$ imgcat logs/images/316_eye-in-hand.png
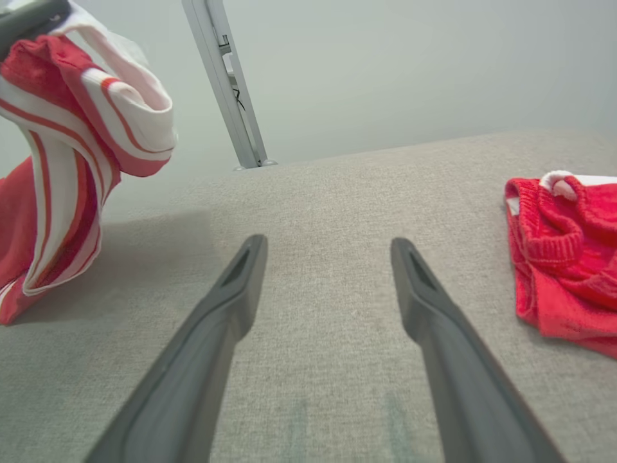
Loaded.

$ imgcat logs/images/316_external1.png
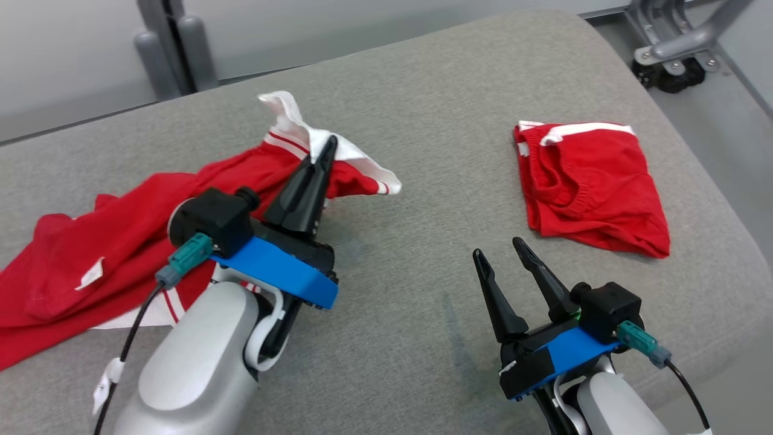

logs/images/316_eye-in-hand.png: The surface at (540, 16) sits fifty-one centimetres from the camera.
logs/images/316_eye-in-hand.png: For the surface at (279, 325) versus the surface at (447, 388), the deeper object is the surface at (279, 325).
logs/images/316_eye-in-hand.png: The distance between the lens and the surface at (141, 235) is thirty-two centimetres.
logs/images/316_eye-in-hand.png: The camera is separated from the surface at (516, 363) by fifteen centimetres.
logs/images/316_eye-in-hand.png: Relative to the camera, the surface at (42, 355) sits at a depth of twenty-two centimetres.
